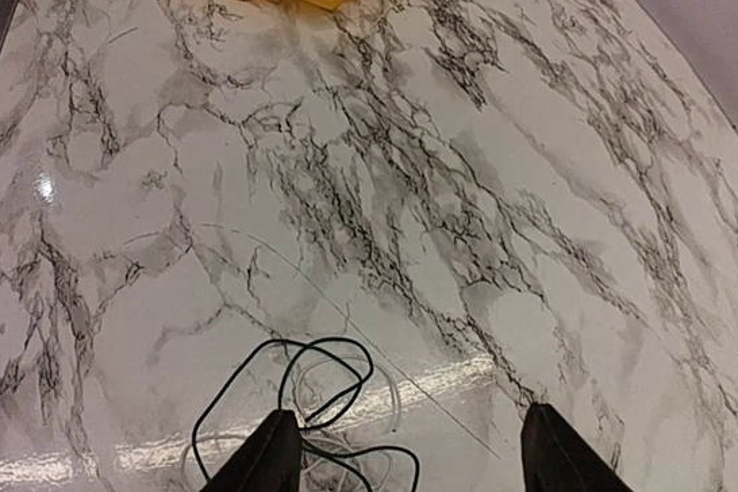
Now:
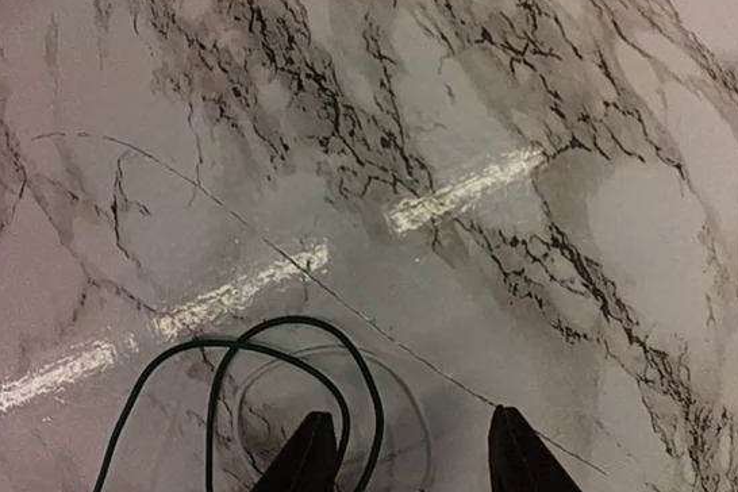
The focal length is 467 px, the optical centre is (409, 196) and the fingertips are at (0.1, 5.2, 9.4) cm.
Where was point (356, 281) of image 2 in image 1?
[371, 327]
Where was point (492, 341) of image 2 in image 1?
[435, 366]
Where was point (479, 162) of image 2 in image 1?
[434, 282]
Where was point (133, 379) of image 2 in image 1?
[239, 359]
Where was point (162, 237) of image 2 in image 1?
[275, 290]
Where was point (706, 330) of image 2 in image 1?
[559, 383]
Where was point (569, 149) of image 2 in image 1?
[480, 281]
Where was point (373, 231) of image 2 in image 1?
[382, 305]
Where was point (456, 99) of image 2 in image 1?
[426, 252]
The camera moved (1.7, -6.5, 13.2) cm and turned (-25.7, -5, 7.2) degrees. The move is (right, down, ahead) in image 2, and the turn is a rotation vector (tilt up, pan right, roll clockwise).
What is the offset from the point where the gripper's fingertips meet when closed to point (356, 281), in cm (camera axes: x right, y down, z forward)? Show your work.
Match in image 1: (371, 327)
Lens distortion: small
Corrected for the turn = (371, 327) rotated by (25.7, 5, -7.2) degrees = (416, 115)
Disparity in y = 115 - 281 = -166 px
Pixels from centre = 115 - 196 = -81 px
Depth = (focal length × move down - pixels from centre × move ahead) / disparity = (467 × (-6.5) - (-81) × 13.2) / (-166) = (-3035.5 - (-1069.2)) / (-166) = -1966.3 / (-166) = 11.8 cm
Right of the camera = (x - centre x) × depth / focal length = (356 - 409) × 11.8 / 467 = -1.3 cm
Down from the camera = (y - centre y) × depth / focal length = (281 - 196) × 11.8 / 467 = 2.1 cm
From the fingertips = (right, down, depth) - fingertips = (-1.3, 2.1, 11.8) - (0.1, 5.2, 9.4) = (-1.4, -3.1, 2.4) cm
Would closing now pinch that exact spot? no
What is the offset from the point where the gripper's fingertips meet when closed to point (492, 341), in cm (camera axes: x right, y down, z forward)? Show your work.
Match in image 1: (435, 366)
Lens distortion: small
Corrected for the turn = (435, 366) rotated by (25.7, 5, -7.2) degrees = (481, 143)
Disparity in y = 143 - 341 = -198 px
Pixels from centre = 143 - 196 = -53 px
Depth = (focal length × move down - pixels from centre × move ahead) / disparity = (467 × (-6.5) - (-53) × 13.2) / (-198) = (-3035.5 - (-699.6)) / (-198) = -2335.9 / (-198) = 11.8 cm
Right of the camera ≈ 2.2 cm
Down from the camera ≈ 3.8 cm
From the fingertips = (right, down, depth) - fingertips = (2.2, 3.8, 11.8) - (0.1, 5.2, 9.4) = (2.1, -1.4, 2.4) cm
Would closing now pinch that exact spot? no
